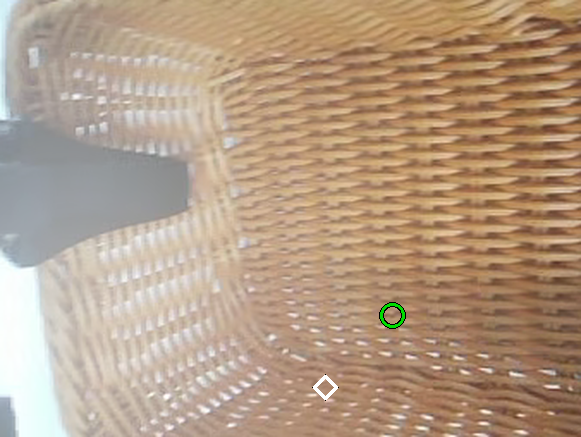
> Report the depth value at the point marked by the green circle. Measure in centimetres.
32.7cm
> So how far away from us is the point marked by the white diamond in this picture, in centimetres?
34.2cm
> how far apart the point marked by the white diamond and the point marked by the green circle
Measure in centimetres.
4.1cm
